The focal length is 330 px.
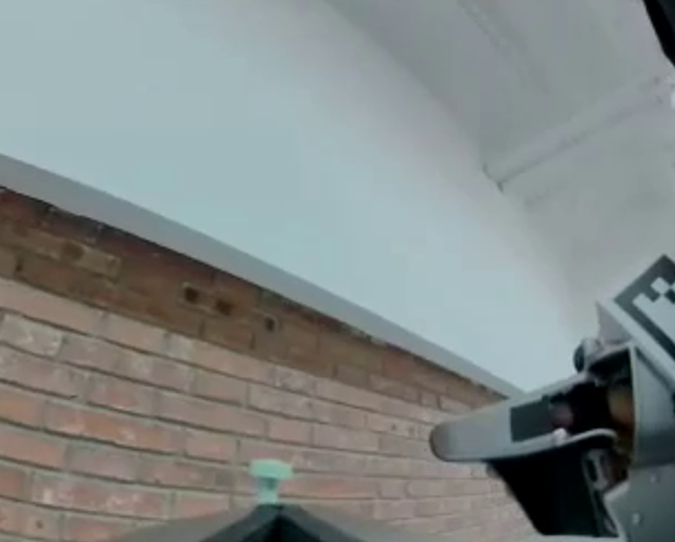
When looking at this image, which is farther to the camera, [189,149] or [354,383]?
[354,383]

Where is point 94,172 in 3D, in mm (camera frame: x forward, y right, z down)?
(463, -384, -180)

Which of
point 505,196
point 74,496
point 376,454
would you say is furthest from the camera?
point 505,196

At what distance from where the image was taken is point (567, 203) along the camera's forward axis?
104.84 inches

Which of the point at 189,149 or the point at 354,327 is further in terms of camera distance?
the point at 354,327

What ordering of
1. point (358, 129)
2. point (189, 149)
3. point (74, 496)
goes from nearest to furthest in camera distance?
point (74, 496)
point (189, 149)
point (358, 129)

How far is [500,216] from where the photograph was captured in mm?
1922

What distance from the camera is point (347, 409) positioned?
80.8 centimetres

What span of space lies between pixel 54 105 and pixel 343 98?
2.926 ft

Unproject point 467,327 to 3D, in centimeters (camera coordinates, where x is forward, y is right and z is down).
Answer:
(110.0, 43.9, 17.8)

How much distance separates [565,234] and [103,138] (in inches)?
132.18

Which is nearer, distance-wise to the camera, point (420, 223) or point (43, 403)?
point (43, 403)

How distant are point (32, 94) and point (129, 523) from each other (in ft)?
2.547

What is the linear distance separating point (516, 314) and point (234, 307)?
133.9cm

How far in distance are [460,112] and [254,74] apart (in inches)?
68.81

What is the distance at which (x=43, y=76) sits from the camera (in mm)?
455

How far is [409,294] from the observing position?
926 mm

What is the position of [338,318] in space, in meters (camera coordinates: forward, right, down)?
(0.834, 0.004, 0.118)

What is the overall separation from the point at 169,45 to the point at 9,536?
3.440 ft

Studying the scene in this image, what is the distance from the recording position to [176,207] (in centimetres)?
54.4

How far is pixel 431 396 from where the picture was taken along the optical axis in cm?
108.0

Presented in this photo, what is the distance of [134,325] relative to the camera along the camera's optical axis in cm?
54.2

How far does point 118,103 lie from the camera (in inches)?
21.43
